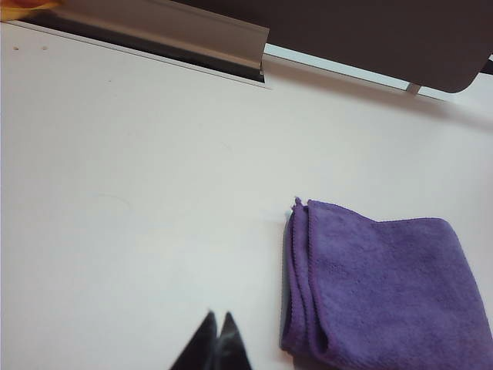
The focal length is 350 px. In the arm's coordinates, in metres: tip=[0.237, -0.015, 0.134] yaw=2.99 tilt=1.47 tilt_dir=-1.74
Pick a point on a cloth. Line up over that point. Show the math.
Cloth: at (385, 294)
Going straight down, the gripper lands: below the image
Gap right in the image: about 0.124 m
Gap up in the image: about 0.103 m
Image right, in the arm's axes = (cos(yaw), sin(yaw)) = (cos(2.99), sin(2.99)) = (-0.989, 0.151)
Image up, in the arm's axes = (-sin(yaw), cos(yaw)) = (-0.151, -0.989)
Move = gap right * image right + gap up * image up = 0.124 * (-0.989, 0.151) + 0.103 * (-0.151, -0.989) = (-0.138, -0.083) m
New position = tip + move = (0.237, -0.015) + (-0.138, -0.083) = (0.099, -0.098) m
Length of the move = sqrt((-0.138)^2 + (-0.083)^2) = 0.161 m
Already lined up (within 0.02 m)? 0.161 >= 0.02, so no
